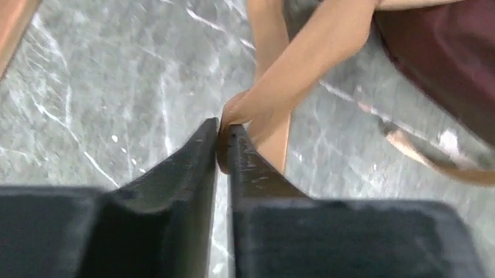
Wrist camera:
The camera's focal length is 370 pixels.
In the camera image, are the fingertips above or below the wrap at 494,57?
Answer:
The fingertips appear below the wrap at 494,57 in the camera image.
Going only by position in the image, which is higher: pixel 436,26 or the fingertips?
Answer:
In the image, pixel 436,26 appears higher than the fingertips.
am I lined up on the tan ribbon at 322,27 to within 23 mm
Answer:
Nope.
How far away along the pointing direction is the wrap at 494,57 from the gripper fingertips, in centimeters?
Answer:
3.3 cm ahead.
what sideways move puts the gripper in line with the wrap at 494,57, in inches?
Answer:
About 4.7 in to the right, I think.
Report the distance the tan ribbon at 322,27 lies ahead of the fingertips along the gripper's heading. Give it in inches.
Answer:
1.6 in along the approach axis.
